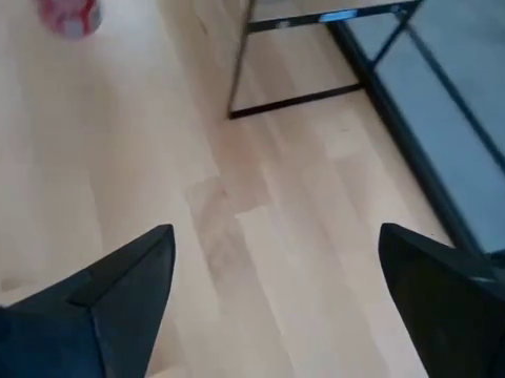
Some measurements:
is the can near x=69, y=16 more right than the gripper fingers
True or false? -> false
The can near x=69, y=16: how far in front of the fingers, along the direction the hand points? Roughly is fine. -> 34 centimetres forward.
